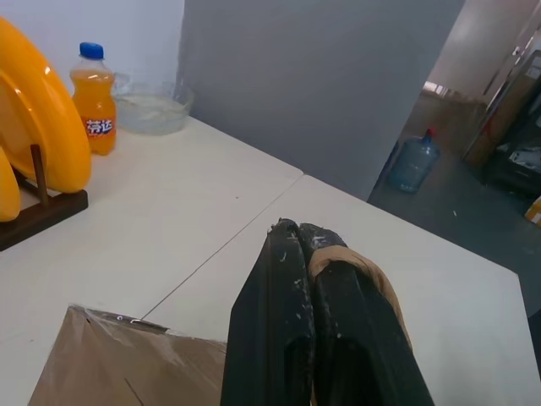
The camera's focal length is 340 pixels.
**checking depth order, point (16, 66) or point (303, 203) nearer the camera? Tell me briefly.**
Point (16, 66) is closest.

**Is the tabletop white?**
Yes, it's white.

**Depth estimate for the orange soda bottle at pixel (93, 99), please. Tell me briefly.**
It's about 47.0 cm away.

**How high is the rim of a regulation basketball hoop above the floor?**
10 feet, about 3.05 metres.

**Tell me the distance from the camera to the yellow plates at pixel (39, 126). Tell me briefly.**
The yellow plates at pixel (39, 126) sit about 30.4 cm away.

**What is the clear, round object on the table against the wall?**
A clear bowl.

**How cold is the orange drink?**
The photo can't show that.

**So how far is the orange soda bottle at pixel (93, 99) from the yellow plates at pixel (39, 126)? Tell me briefly.**
Approximately 18.8 cm.

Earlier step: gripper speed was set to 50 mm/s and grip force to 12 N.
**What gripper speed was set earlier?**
50 mm/s

